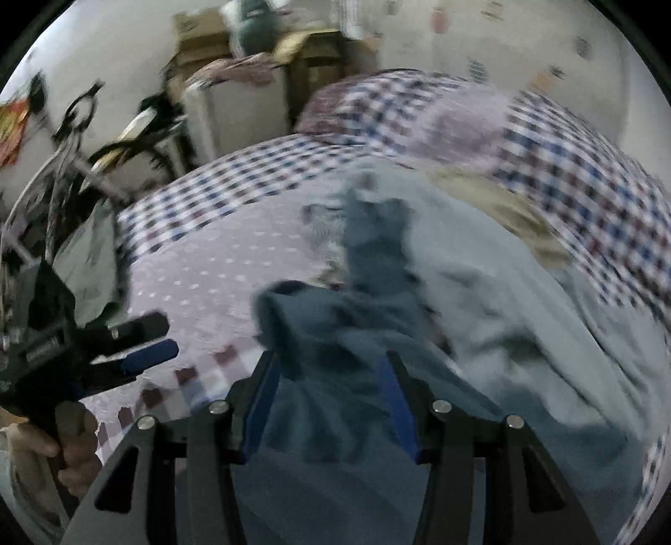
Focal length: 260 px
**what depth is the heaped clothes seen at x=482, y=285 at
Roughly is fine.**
24 cm

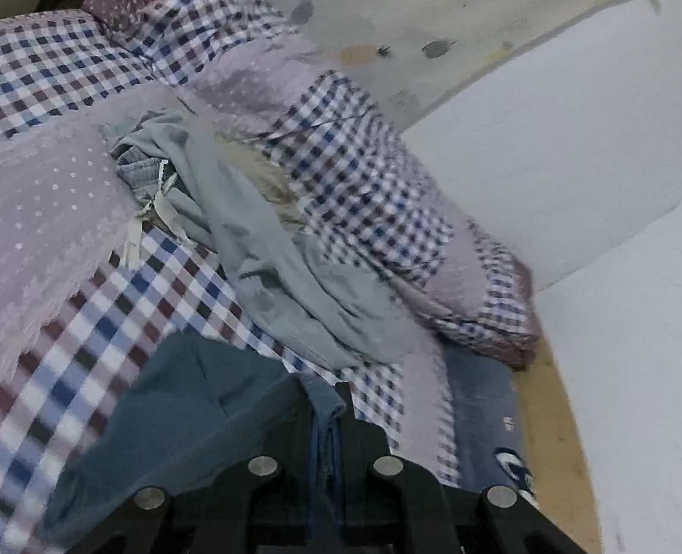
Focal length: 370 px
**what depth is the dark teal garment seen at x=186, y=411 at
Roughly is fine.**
37 cm

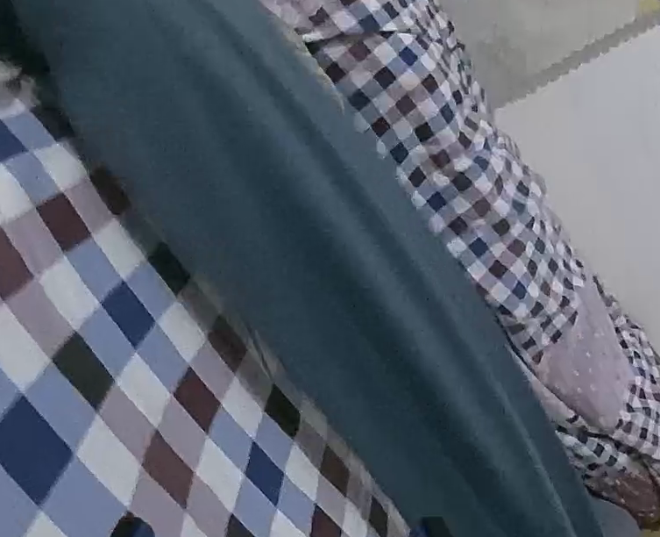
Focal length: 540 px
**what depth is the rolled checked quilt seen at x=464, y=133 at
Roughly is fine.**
76 cm

